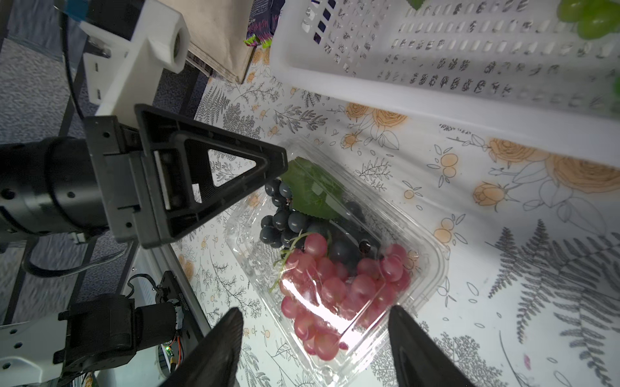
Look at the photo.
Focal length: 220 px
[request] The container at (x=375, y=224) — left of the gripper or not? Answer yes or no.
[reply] no
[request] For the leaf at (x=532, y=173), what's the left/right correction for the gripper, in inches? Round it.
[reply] right: 6 inches
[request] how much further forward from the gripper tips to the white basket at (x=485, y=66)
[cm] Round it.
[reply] ~14 centimeters
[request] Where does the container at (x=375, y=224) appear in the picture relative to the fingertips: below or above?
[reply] above
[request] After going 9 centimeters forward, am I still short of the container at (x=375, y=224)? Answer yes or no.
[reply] yes
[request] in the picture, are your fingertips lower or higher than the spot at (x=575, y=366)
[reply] higher
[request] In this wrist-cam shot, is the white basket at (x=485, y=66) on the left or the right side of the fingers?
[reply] right
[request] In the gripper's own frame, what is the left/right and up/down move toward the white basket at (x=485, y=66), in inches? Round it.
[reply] right: 6 inches, up: 4 inches
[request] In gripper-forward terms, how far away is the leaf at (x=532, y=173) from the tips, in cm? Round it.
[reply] ~8 centimeters
